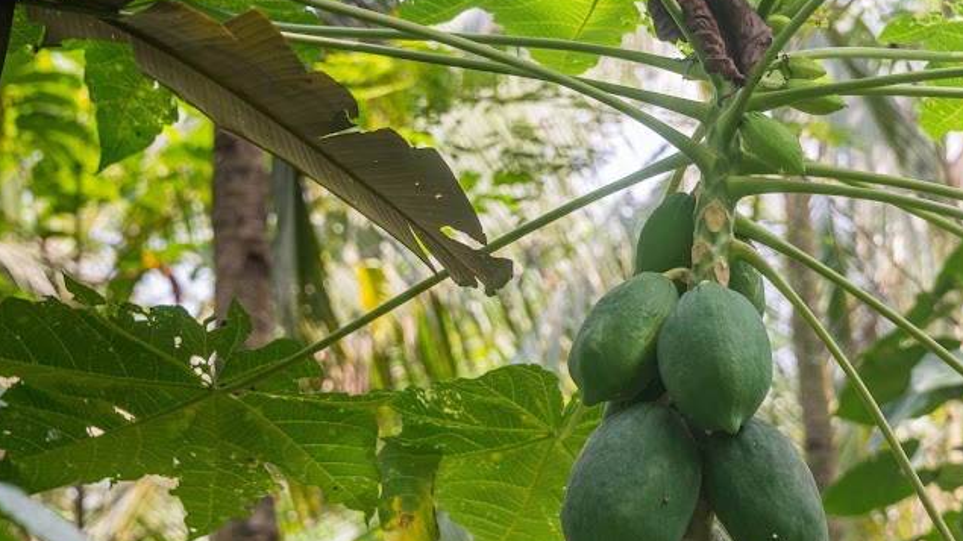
Prompt: From the camera's point of view, is pixel (238, 78) more than 0.84 m away?
[a] Yes
[b] No
Response: a

Prompt: How far is the cluster of papaya fruit seen at (683, 443) from where the picture was taken?
[a] 1.76 m
[b] 0.86 m
Response: a

Prompt: I want to know how far the withered leaf seen at (302, 125) is from the camera.
[a] 1.40 m
[b] 0.68 m
[c] 2.01 m
[d] 0.98 m
Response: c

Prompt: closer to camera: the green unripe papaya seen at (631, 496) or pixel (103, 341)?
[a] the green unripe papaya seen at (631, 496)
[b] pixel (103, 341)
Response: a

